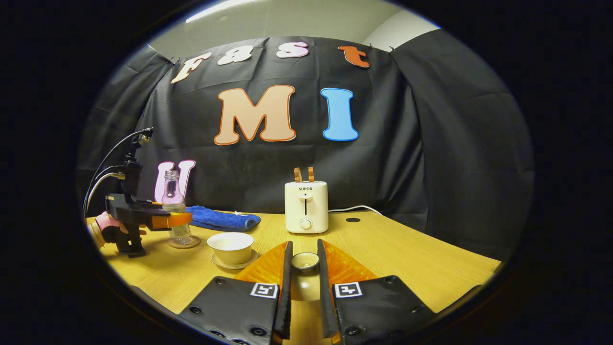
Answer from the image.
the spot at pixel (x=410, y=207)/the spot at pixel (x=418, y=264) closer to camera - The spot at pixel (x=418, y=264).
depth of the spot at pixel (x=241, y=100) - 0.626 m.
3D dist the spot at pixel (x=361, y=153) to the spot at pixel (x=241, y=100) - 0.681 m.
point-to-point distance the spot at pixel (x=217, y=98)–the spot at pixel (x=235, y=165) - 0.448 m.
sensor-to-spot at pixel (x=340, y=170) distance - 0.737 m.
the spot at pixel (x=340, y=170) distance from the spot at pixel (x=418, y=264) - 0.590 m.
